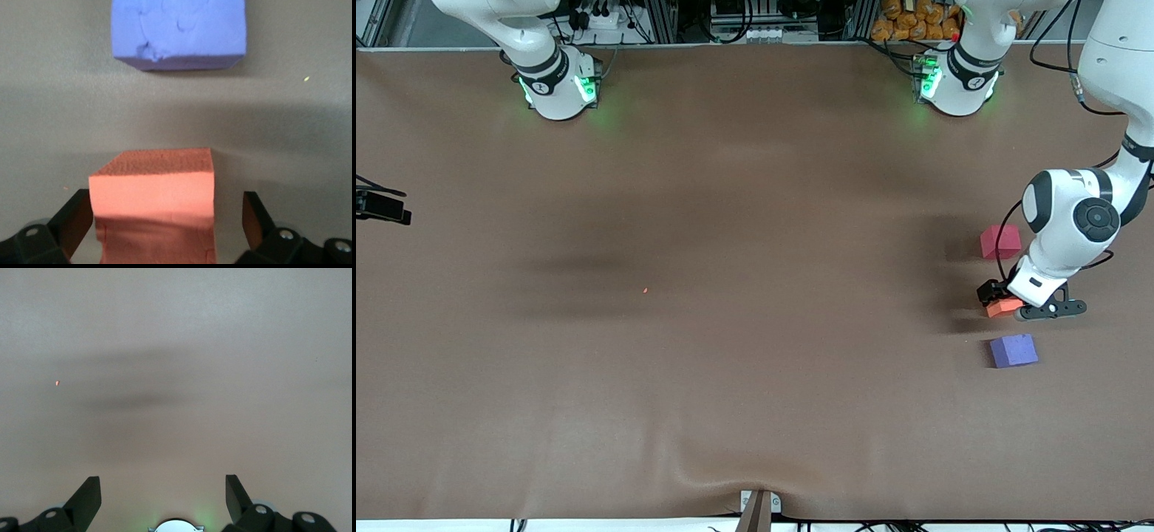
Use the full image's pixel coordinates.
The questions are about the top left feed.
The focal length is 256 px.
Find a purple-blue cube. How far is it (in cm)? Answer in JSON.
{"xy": [178, 8], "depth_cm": 11.5}
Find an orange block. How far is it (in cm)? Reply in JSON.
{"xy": [152, 202], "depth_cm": 12.0}
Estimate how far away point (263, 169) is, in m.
0.175
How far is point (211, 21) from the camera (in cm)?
11.5
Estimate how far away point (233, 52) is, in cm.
11.5
